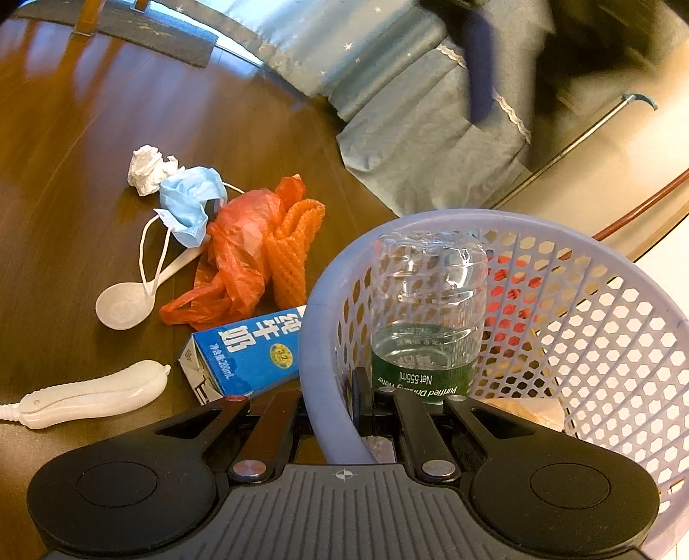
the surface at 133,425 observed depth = 14 cm
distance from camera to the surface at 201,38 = 60 cm
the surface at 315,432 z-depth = 7 cm
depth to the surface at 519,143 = 60 cm
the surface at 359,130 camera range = 69 cm
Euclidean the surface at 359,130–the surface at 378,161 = 11 cm
